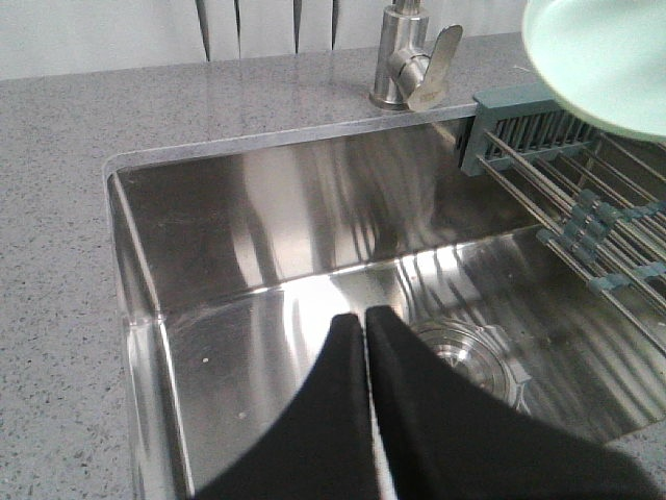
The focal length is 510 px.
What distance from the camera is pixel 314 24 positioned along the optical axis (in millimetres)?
566

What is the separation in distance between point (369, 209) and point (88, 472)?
1.400 feet

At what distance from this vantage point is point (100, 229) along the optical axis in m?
0.35

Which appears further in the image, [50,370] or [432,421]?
[50,370]

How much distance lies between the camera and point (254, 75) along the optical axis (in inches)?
21.27

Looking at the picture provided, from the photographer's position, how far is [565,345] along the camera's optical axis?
0.58 metres

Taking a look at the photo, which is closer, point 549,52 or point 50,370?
point 50,370

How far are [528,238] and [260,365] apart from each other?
0.40 metres

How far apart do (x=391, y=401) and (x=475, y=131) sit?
52.8cm

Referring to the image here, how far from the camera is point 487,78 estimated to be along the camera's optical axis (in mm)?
596

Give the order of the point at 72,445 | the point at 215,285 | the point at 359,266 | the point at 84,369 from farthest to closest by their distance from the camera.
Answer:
the point at 359,266 → the point at 215,285 → the point at 84,369 → the point at 72,445

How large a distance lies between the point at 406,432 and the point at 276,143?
1.380 feet

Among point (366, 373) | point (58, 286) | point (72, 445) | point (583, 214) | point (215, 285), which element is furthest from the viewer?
point (215, 285)

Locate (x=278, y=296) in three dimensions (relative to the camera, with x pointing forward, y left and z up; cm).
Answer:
(61.6, 5.3, -8.3)

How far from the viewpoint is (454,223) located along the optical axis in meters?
0.68

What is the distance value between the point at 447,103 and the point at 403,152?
70 mm

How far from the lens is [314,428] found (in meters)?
0.07

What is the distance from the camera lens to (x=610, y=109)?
0.33 m

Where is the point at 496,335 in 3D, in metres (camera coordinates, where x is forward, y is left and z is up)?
(0.586, -0.196, -0.123)

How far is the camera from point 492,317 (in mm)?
602

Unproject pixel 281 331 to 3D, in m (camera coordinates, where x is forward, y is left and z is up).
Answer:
(0.577, 0.047, -0.117)

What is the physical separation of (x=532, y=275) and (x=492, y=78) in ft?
0.81

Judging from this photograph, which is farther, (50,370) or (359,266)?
(359,266)
